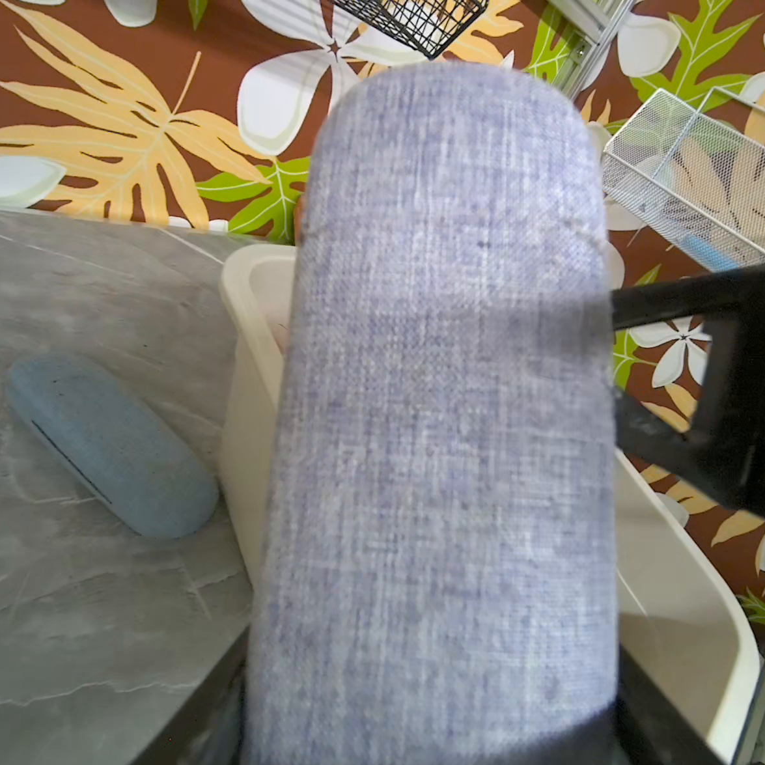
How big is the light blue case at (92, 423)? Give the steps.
True size ≈ 16.0 cm
Edge pixels: (26, 358), (199, 526)
Size in pixels = √((199 - 26)² + (526 - 358)²) = 241 px
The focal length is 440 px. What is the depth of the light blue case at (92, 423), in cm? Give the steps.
Depth = focal length · true size / size in pixels = 440 · 16.0 / 241 = 29.2 cm
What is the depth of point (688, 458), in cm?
12.5
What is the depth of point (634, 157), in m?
0.573
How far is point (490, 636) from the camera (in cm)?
6.4
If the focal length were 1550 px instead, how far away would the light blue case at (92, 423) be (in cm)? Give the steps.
Depth = focal length · true size / size in pixels = 1550 · 16.0 / 241 = 102.9 cm
